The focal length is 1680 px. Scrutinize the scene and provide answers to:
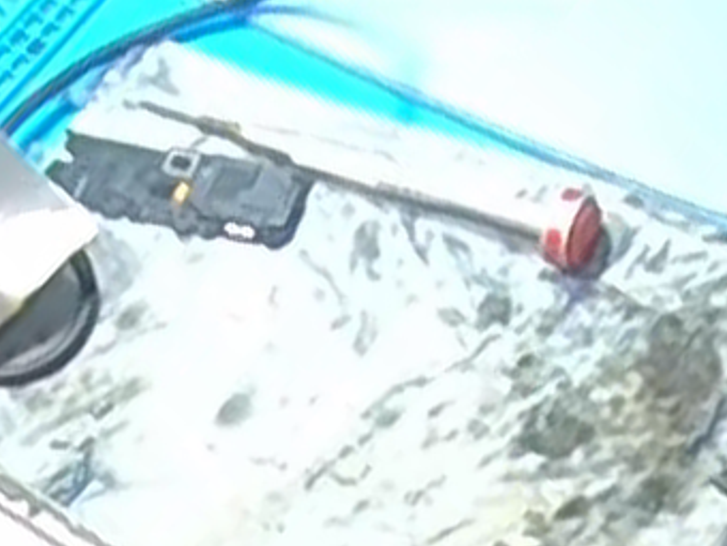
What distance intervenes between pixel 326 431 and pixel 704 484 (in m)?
0.084

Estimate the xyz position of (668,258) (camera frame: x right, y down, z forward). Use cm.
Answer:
(6.9, -0.3, 37.7)

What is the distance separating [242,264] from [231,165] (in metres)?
0.027

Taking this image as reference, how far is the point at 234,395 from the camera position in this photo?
38.1cm

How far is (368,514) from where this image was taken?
1.171 feet

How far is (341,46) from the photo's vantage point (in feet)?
1.406

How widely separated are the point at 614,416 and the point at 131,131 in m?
0.146

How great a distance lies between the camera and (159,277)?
40.0cm

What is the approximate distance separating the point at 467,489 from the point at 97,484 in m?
0.082

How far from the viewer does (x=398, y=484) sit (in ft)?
1.180

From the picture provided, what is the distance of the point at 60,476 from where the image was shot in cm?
37.5

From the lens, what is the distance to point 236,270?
39.9cm

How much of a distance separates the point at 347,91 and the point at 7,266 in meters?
0.093

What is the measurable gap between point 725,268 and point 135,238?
140 millimetres

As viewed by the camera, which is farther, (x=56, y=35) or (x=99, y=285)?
(x=56, y=35)

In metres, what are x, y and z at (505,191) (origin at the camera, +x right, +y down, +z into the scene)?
(0.033, -0.019, 0.388)

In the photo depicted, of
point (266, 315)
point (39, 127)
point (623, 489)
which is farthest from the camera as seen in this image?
point (39, 127)

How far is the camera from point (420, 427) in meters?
0.367

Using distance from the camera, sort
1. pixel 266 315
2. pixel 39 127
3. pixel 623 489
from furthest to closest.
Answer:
1. pixel 39 127
2. pixel 266 315
3. pixel 623 489

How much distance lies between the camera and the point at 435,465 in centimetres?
36.0

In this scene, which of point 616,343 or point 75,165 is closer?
point 616,343

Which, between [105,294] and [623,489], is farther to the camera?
[105,294]

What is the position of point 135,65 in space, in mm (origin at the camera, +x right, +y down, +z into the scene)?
(-58, -53, 436)
